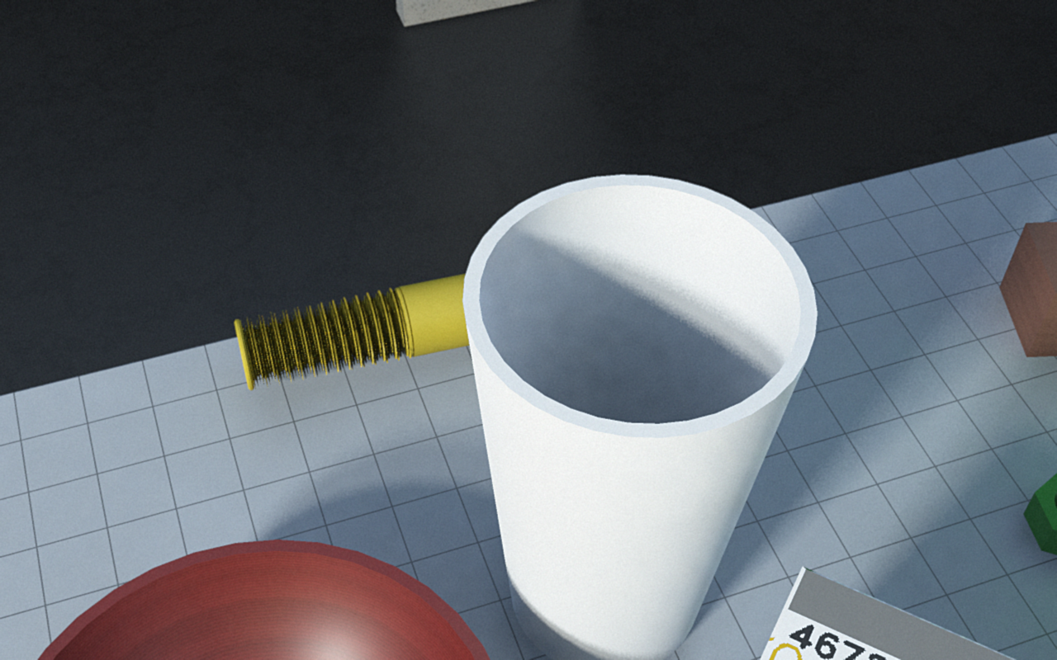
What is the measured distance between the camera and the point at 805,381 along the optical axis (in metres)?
0.381

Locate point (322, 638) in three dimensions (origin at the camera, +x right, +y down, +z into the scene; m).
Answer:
(-0.047, 0.070, 0.312)

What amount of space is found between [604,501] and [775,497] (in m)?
0.114

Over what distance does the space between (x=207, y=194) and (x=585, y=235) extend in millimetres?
1372

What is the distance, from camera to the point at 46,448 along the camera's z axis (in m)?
0.361

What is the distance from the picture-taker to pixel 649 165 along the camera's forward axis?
1638 mm

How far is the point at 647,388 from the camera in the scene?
0.314 m

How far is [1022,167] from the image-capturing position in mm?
440

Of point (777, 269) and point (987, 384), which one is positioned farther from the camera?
point (987, 384)

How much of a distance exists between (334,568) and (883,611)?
0.121m

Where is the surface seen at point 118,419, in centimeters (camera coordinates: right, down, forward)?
(-11.0, 2.4, 36.8)

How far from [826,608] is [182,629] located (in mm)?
144

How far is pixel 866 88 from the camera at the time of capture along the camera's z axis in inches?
68.49

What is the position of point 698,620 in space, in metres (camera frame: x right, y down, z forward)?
(0.041, 0.070, 0.332)

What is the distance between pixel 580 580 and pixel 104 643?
0.344 ft

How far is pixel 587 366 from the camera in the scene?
309 mm

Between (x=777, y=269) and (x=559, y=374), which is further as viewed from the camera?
(x=559, y=374)

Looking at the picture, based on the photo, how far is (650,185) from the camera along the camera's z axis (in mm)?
275

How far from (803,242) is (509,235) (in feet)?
0.567

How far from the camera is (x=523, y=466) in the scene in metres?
0.259

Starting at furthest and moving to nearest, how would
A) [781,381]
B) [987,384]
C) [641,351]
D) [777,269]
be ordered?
[987,384] > [641,351] > [777,269] > [781,381]

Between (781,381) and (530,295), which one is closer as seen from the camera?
(781,381)

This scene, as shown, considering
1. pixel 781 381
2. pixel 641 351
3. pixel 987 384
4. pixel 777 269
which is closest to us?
pixel 781 381
